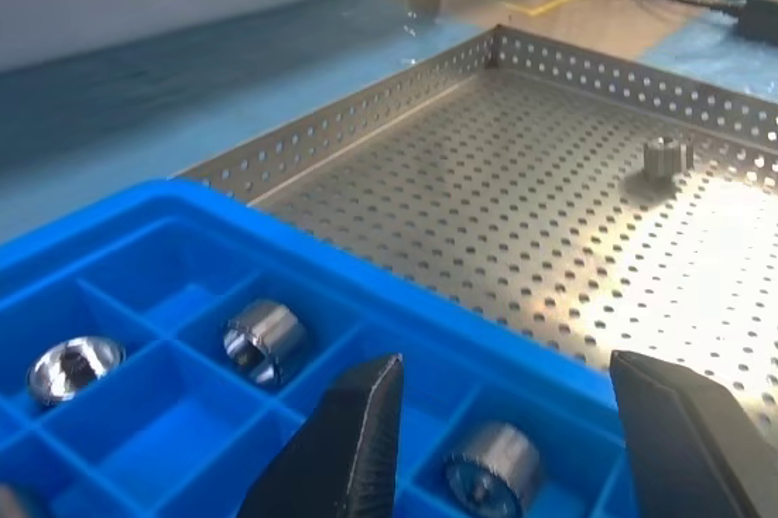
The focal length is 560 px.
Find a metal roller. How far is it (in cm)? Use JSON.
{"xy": [494, 473], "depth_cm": 19.2}
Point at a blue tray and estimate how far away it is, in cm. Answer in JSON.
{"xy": [143, 465], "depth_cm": 20.5}
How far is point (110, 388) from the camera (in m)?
0.20
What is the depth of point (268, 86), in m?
0.48
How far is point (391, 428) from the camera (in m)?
0.09
